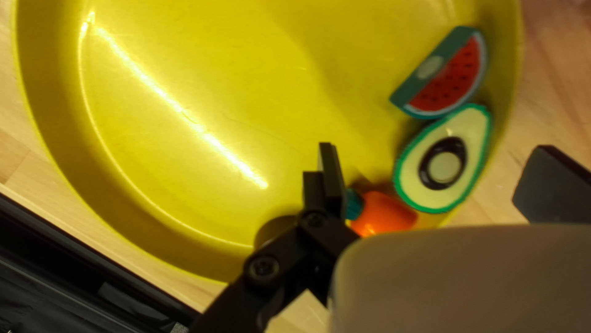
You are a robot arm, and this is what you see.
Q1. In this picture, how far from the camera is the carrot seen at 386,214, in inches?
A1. The depth is 7.6 inches.

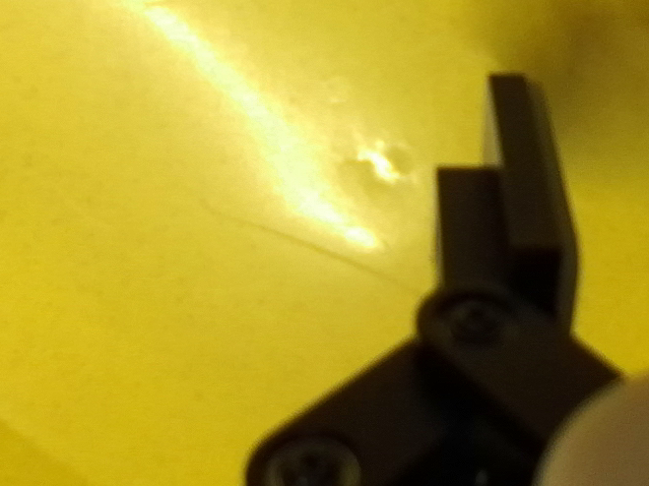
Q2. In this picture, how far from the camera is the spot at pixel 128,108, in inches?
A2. The depth is 6.7 inches.

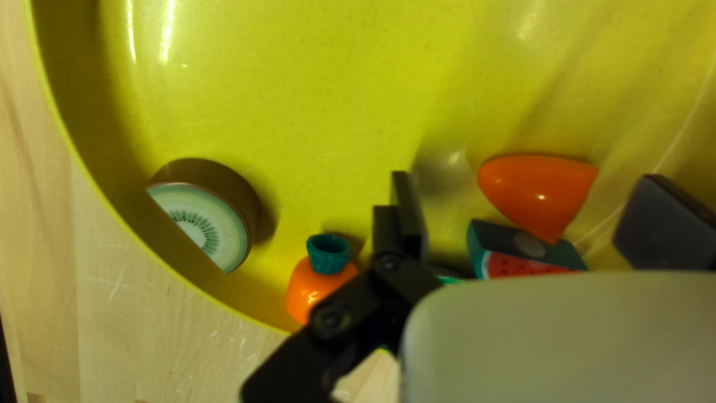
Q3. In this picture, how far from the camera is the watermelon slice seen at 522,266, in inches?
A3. The depth is 6.7 inches.

